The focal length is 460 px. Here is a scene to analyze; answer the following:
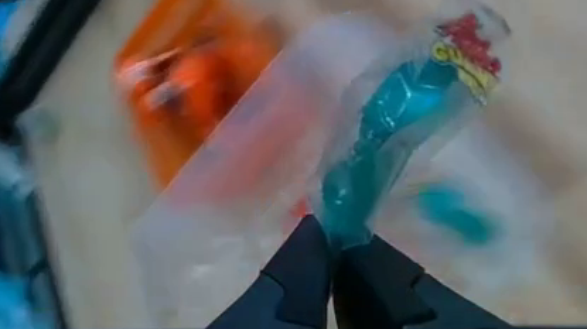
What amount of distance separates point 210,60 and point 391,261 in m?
0.265

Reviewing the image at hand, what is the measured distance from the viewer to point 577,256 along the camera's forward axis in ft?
0.680

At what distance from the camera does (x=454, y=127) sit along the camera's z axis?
0.250 metres

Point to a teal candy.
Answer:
[388, 148]

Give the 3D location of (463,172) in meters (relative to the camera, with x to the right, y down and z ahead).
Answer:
(0.089, 0.004, 0.243)

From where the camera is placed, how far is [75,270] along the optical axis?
1.450 feet

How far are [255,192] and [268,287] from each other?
251 mm

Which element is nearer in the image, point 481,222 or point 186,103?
point 481,222

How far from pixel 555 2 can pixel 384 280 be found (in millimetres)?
222

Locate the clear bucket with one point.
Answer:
(253, 156)

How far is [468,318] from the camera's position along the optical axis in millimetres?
61

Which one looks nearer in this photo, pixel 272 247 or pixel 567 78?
pixel 567 78

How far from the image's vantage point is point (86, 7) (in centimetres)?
50.6

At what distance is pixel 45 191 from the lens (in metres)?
0.503

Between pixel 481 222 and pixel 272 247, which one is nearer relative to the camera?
pixel 481 222

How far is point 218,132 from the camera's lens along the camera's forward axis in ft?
0.786

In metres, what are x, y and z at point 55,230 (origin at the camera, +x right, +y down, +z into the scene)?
(-0.247, 0.069, 0.476)

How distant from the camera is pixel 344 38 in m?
0.223

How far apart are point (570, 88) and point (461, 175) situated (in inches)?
2.60
